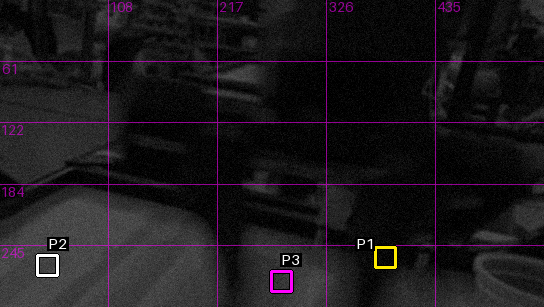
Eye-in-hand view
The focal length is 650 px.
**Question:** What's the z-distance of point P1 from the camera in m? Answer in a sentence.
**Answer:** Looking through the camera, point P1 is about 0.298 m away.

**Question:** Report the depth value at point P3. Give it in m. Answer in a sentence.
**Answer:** The camera sees point P3 at a depth of 0.626 m.

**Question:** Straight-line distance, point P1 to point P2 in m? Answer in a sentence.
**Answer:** Going straight from point P1 to point P2 covers 0.367 m.

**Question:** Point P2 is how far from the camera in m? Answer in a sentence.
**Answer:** The distance from the camera to point P2 is 0.561 m.

